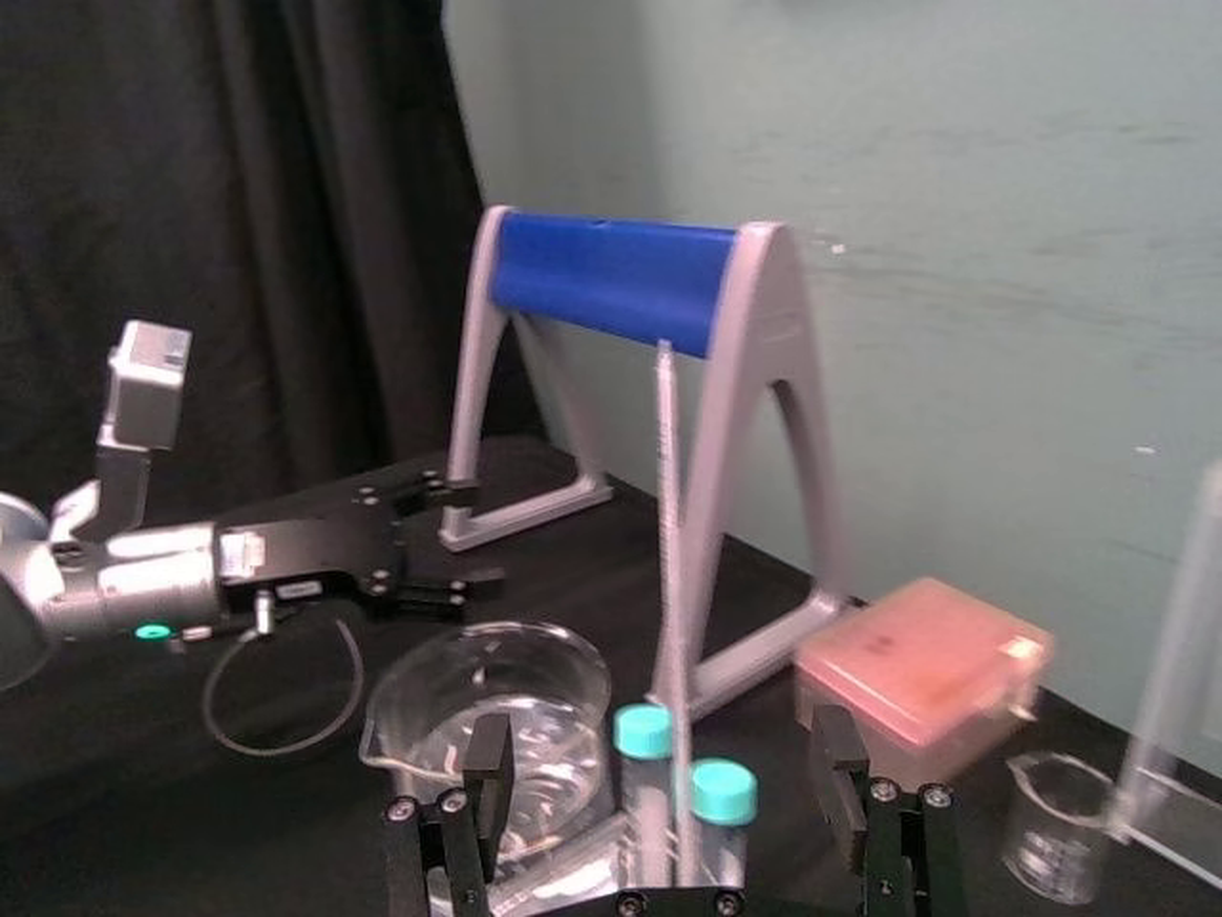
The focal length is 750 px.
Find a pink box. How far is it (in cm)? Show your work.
Location: (936, 669)
Endpoints: (814, 636), (1016, 727)
Size in pixels = sqrt((1016 - 814)^2 + (727 - 636)^2) = 222 px
True size: about 12.0 cm
Depth = focal length * true size / size in pixels = 750 * 12.0 / 222 = 40.5 cm
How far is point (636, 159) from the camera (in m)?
1.017
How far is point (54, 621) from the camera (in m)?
0.367
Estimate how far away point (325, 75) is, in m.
0.876
